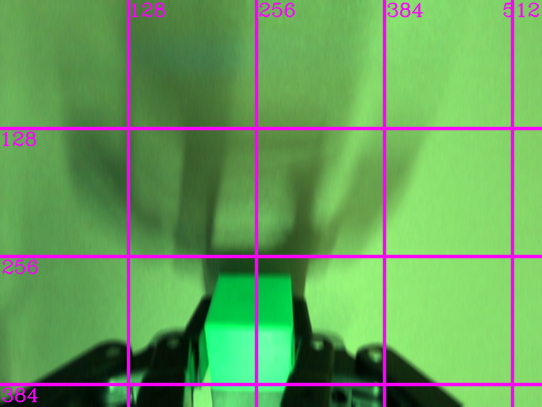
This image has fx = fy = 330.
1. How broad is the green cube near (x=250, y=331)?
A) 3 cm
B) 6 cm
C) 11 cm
A
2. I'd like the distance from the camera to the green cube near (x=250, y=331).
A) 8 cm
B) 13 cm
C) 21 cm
B
